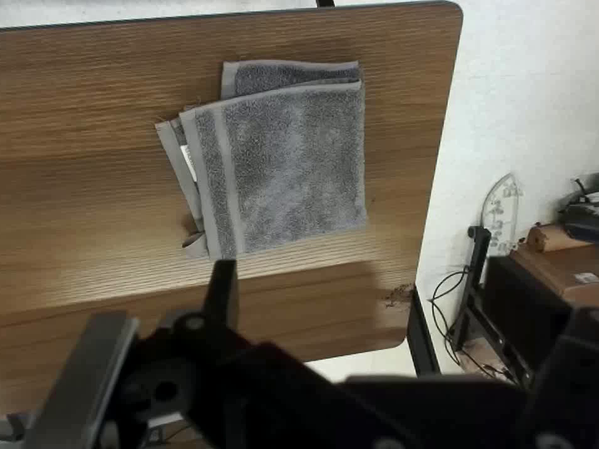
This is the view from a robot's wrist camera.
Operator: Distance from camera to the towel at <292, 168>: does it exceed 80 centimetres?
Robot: no
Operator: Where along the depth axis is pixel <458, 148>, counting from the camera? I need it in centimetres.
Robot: The camera is 118.0 centimetres from pixel <458, 148>.
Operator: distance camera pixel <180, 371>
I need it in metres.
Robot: Its depth is about 0.104 metres.
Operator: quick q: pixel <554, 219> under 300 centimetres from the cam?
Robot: yes
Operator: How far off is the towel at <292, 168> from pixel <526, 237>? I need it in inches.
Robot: Looks like 45.1 inches.
